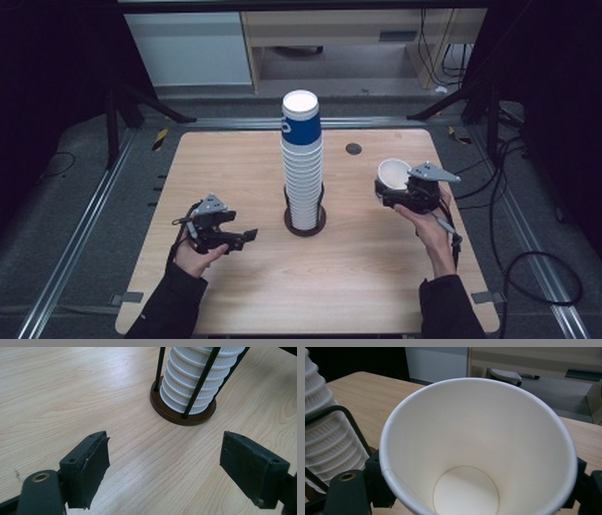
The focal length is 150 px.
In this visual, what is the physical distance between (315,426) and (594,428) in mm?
470

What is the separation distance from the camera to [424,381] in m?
1.775

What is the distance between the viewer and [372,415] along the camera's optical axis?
37.1 centimetres

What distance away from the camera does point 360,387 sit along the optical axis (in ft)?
1.626

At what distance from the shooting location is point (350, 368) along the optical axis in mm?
1146

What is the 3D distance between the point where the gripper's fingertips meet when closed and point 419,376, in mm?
1801

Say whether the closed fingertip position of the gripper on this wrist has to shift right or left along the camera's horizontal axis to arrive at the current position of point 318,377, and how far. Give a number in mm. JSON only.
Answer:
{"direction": "left", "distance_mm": 144}

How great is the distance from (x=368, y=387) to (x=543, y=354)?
1265 mm

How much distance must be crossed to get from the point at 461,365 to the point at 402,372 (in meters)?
0.601

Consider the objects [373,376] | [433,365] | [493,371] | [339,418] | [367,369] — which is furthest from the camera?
[493,371]

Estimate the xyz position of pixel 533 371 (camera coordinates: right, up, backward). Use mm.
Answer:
(670, 497, -1258)

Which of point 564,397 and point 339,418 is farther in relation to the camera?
point 564,397

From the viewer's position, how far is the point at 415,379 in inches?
71.36

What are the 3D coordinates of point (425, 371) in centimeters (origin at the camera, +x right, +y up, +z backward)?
(-30.2, 65.9, -167.6)

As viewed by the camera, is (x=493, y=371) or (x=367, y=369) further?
(x=493, y=371)

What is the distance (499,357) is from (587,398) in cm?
107.9

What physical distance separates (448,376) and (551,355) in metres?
0.922

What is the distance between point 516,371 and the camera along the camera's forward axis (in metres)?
1.326

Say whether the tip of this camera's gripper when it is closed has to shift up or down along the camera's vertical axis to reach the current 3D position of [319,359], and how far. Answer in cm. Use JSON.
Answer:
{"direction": "up", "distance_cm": 47.2}

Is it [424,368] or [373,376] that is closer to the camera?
[373,376]

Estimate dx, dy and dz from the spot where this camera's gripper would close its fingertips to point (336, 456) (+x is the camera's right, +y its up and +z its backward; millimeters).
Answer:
(-147, -24, -67)

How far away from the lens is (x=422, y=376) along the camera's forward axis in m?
1.734

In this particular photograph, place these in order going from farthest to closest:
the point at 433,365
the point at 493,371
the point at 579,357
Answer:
the point at 493,371 > the point at 433,365 > the point at 579,357

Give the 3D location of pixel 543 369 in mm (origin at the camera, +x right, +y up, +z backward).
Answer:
(730, 494, -1221)

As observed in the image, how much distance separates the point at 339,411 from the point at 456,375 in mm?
1492

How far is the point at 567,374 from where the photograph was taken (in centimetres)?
115.8

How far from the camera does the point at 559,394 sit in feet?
5.427
